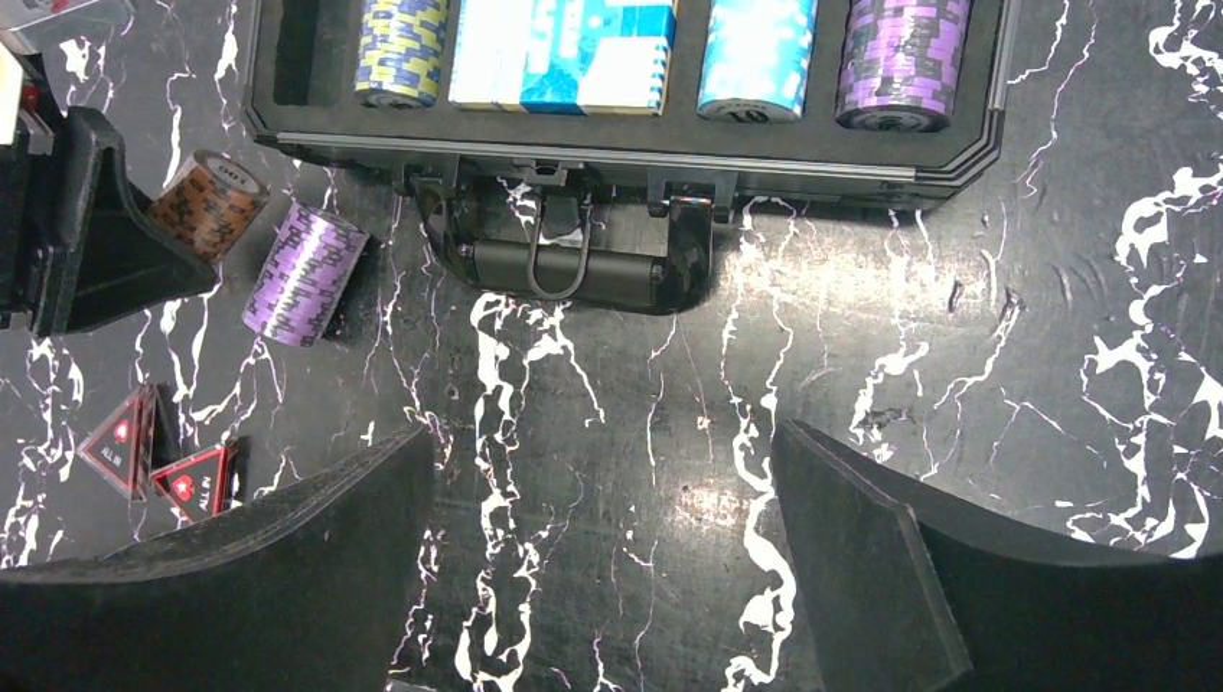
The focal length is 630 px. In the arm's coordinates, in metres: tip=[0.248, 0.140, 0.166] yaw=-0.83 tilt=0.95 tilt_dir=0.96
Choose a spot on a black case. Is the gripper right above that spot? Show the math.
Black case: at (698, 162)
Spot straight below the gripper: (700, 404)
Gap right in the picture ≈ 0.009 m
Gap up in the picture ≈ 0.096 m
Picture right, in the arm's axes = (cos(yaw), sin(yaw)) = (cos(-0.83), sin(-0.83)) = (0.675, -0.738)
Picture up, in the arm's axes = (-sin(yaw), cos(yaw)) = (0.738, 0.675)
Move = gap right × picture right + gap up × picture up = 0.009 × (0.675, -0.738) + 0.096 × (0.738, 0.675) = (0.077, 0.058) m
Target = tip + move = (0.248, 0.140) + (0.077, 0.058) = (0.325, 0.198) m
Distance to move = √(0.077² + 0.058²) = 0.096 m
Lined up (within 0.02 m)? 0.096 ≥ 0.02, so no
